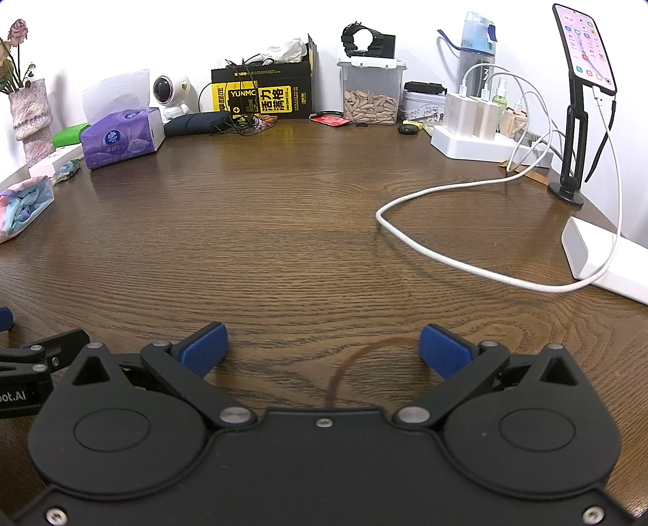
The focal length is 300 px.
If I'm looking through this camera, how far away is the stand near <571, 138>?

approx. 0.260 meters

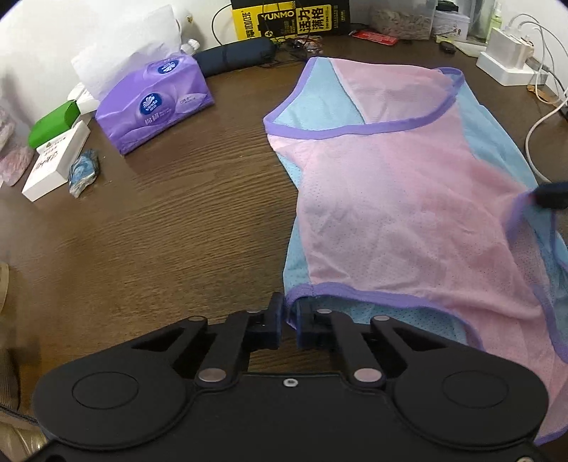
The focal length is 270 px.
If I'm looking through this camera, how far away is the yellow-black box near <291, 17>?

approx. 0.308 meters

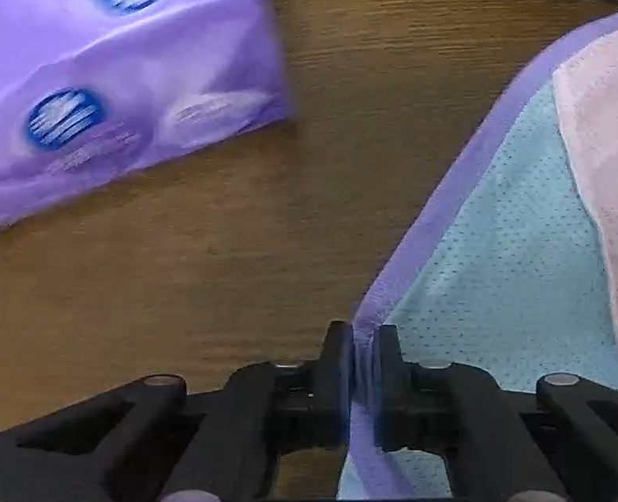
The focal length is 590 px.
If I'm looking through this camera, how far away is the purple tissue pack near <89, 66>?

approx. 0.146 meters

